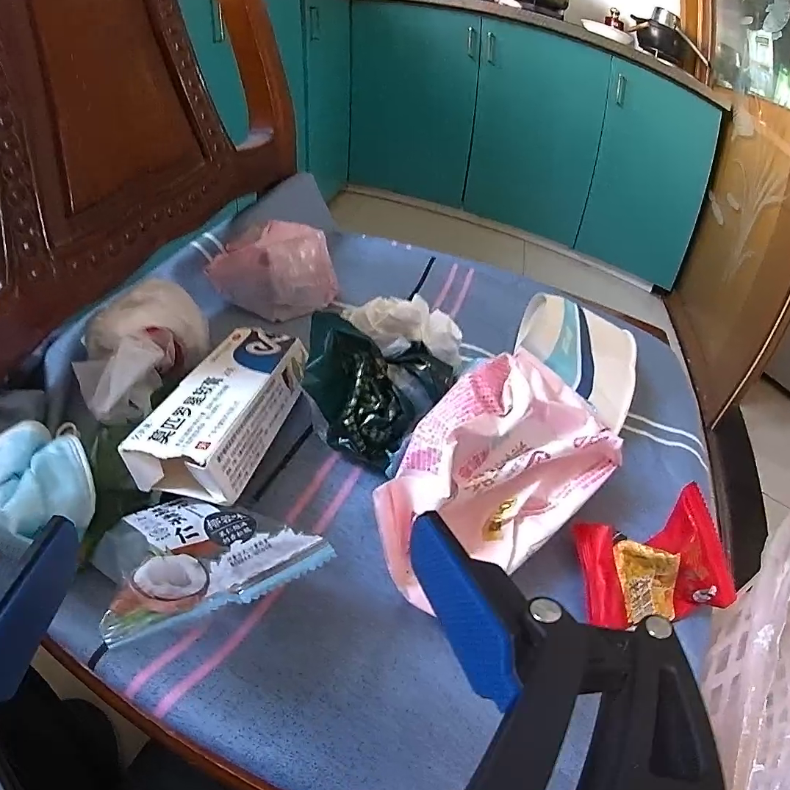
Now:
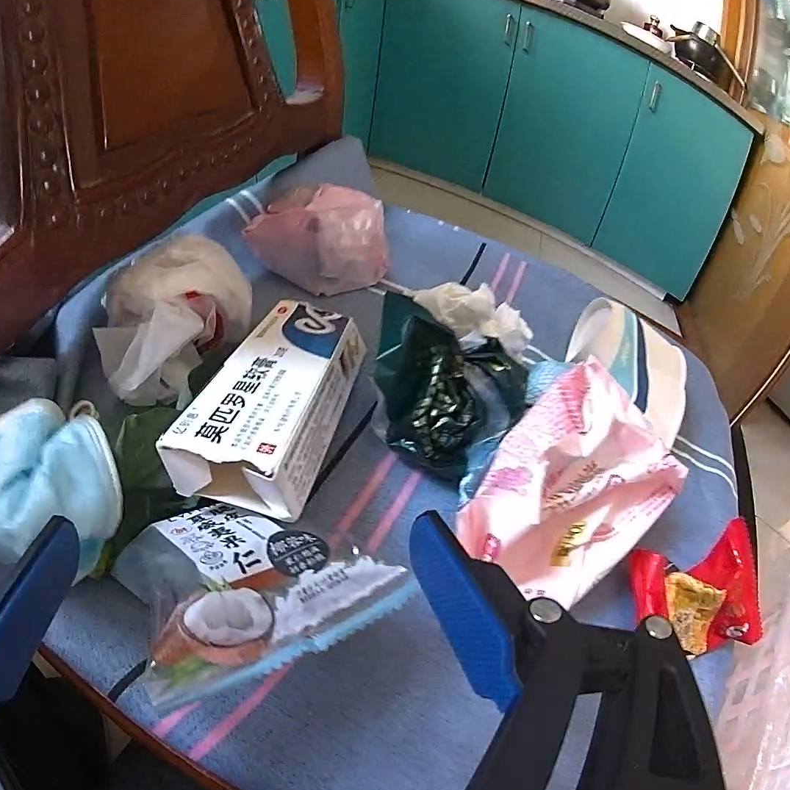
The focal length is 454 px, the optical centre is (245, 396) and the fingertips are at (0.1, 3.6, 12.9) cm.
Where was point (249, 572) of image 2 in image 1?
[187, 542]
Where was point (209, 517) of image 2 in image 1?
[166, 508]
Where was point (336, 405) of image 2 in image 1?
[278, 413]
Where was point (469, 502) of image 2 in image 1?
[389, 483]
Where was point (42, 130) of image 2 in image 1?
[18, 200]
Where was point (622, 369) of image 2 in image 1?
[564, 357]
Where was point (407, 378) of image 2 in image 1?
[338, 384]
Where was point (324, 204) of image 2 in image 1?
[272, 239]
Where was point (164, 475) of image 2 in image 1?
[129, 476]
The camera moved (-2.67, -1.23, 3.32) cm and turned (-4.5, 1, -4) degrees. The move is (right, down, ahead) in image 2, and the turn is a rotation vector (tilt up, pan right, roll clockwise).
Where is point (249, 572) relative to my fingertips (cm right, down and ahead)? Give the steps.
In image 1: (187, 542)
Lens distortion: small
Without the rotation = (187, 542) rotated by (4.5, -1, 4) degrees = (172, 499)
Disparity in x = 172 - 249 = -77 px
Pixels from centre = 172 - 245 = -73 px
Depth = (focal length * move right - pixels from centre * move ahead) / disparity = (454 * (-2.67) - (-73) * 3.32) / (-77) = (-1212.18 - (-242.36)) / (-77) = -969.82 / (-77) = 12.6 cm
Right of the camera ~ 0.1 cm
Down from the camera ~ 5.2 cm
From the fingertips = (right, down, depth) - fingertips = (0.1, 5.2, 12.6) - (0.1, 3.6, 12.9) = (0.0, 1.6, -0.3) cm
Between the fingers? maybe
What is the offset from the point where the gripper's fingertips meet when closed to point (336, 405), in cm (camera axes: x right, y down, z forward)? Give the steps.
In image 1: (278, 413)
Lens distortion: small
Without the rotation = (278, 413) rotated by (4.5, -1, 4) degrees = (270, 379)
Disparity in x = 270 - 336 = -66 px
Pixels from centre = 270 - 245 = 25 px
Depth = (focal length * move right - pixels from centre * move ahead) / disparity = (454 * (-2.67) - 25 * 3.32) / (-66) = (-1212.18 - 83) / (-66) = -1295.18 / (-66) = 19.6 cm
Right of the camera = (x - centre x) * depth / focal length = (336 - 245) * 19.6 / 454 = 3.9 cm
Down from the camera = (y - centre y) * depth / focal length = (405 - 396) * 19.6 / 454 = 0.4 cm
From the fingertips = (right, down, depth) - fingertips = (3.9, 0.4, 19.6) - (0.1, 3.6, 12.9) = (3.8, -3.2, 6.7) cm
Between the fingers? no
